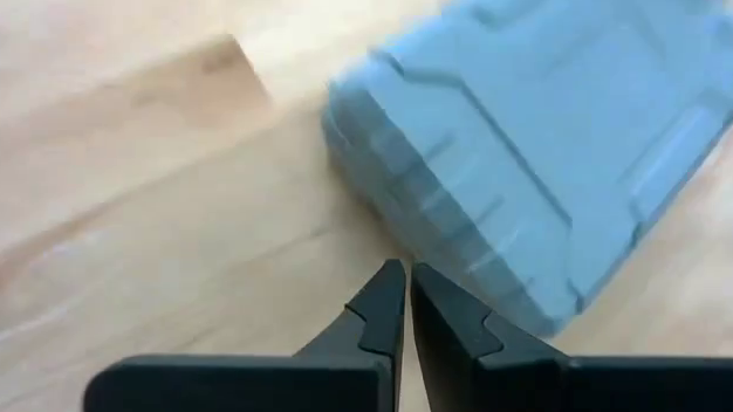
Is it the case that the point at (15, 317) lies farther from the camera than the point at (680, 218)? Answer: no
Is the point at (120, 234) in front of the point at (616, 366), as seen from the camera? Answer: no
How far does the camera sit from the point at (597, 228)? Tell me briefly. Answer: Around 5.8 inches.
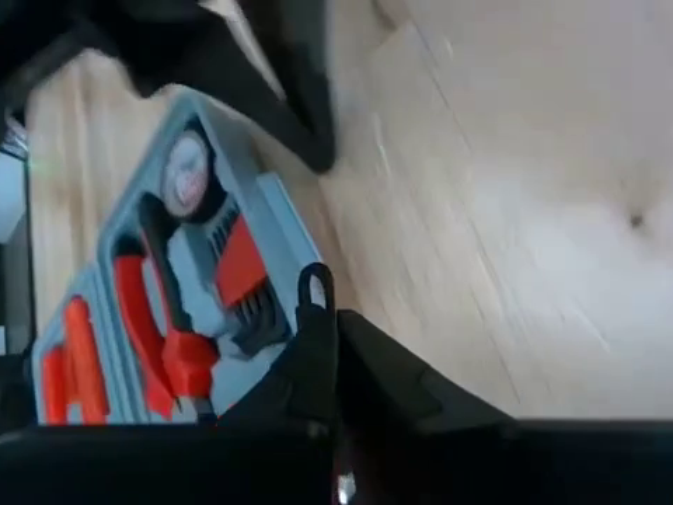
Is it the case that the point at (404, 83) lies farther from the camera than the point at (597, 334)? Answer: yes
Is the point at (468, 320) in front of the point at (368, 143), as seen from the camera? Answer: yes
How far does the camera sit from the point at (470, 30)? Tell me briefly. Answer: Around 5.5 inches.
